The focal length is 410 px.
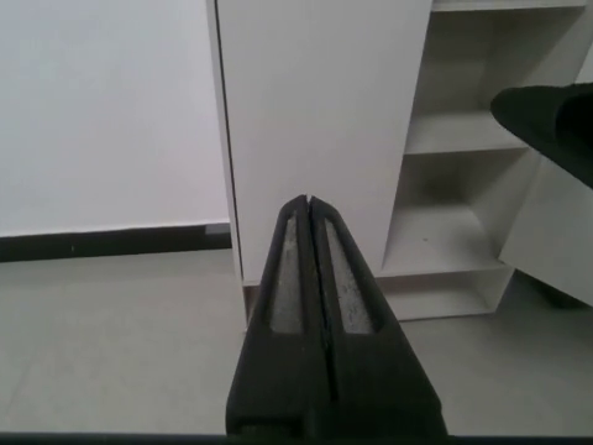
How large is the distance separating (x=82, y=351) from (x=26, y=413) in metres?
0.111

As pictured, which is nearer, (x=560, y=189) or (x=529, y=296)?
(x=560, y=189)

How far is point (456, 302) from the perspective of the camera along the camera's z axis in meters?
0.747

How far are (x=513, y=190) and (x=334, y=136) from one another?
0.313 metres

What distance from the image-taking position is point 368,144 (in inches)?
19.15

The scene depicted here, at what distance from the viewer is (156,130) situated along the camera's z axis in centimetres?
66.9

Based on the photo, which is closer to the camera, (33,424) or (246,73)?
(246,73)

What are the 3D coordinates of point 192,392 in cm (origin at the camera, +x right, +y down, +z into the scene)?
(-15.9, 25.6, 59.1)

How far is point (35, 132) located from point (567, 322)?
98.5cm

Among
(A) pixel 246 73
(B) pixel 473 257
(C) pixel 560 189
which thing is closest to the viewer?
(A) pixel 246 73

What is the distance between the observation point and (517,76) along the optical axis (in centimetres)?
59.6

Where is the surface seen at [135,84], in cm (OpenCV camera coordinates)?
(-25.8, -21.9, 62.4)

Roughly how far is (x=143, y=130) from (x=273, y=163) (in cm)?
30.8

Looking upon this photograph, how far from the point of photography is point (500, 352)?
679 millimetres

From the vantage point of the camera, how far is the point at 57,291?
28.08 inches

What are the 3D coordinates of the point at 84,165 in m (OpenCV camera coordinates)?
(-0.375, -0.101, 0.684)

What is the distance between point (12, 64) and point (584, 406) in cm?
101.0

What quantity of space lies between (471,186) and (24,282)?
848 millimetres

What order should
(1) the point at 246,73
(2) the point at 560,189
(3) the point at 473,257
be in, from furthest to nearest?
(3) the point at 473,257, (2) the point at 560,189, (1) the point at 246,73

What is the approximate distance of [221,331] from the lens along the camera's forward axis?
0.671 metres

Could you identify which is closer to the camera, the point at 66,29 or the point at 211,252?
the point at 66,29

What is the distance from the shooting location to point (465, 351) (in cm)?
67.7

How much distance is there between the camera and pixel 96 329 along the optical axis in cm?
66.1
